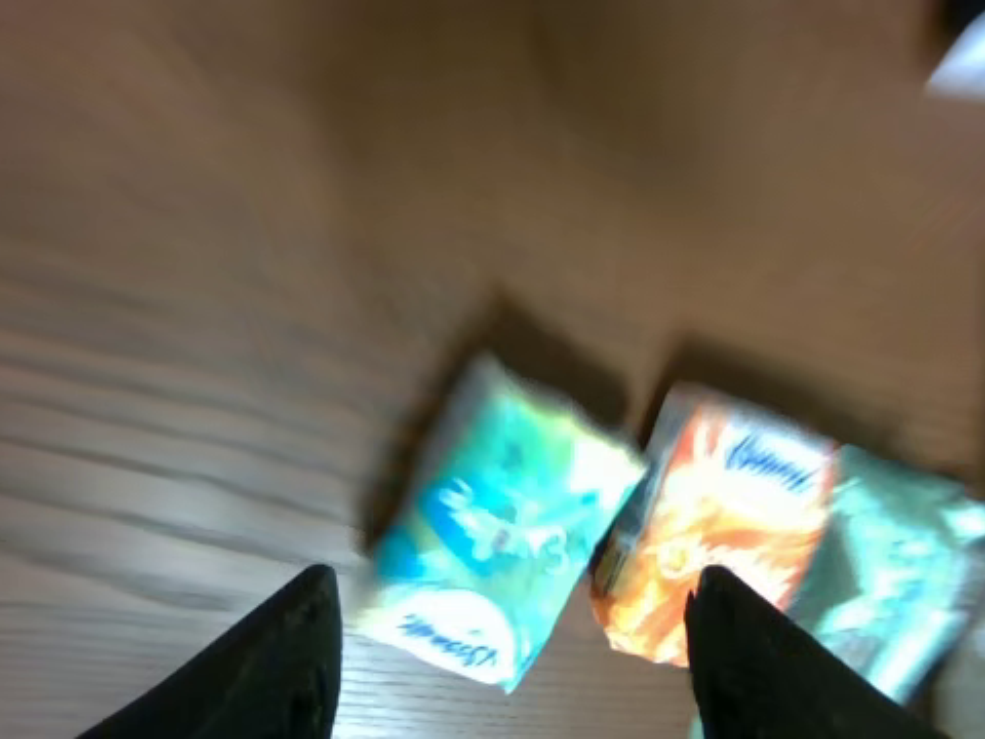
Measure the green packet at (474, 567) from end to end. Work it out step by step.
Real size ≈ 7.7 cm
Edges: (424, 660), (566, 400)
Size in pixels = √((566 - 424)² + (660 - 400)²) = 296 px
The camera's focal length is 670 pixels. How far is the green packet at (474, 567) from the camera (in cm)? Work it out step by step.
Depth = focal length · real size / size in pixels = 670 · 7.7 / 296 = 17.4 cm
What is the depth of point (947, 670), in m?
0.254
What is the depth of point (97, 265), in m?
0.164
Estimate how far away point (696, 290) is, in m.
0.204
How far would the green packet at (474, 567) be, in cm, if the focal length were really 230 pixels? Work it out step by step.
Depth = focal length · real size / size in pixels = 230 · 7.7 / 296 = 6.0 cm
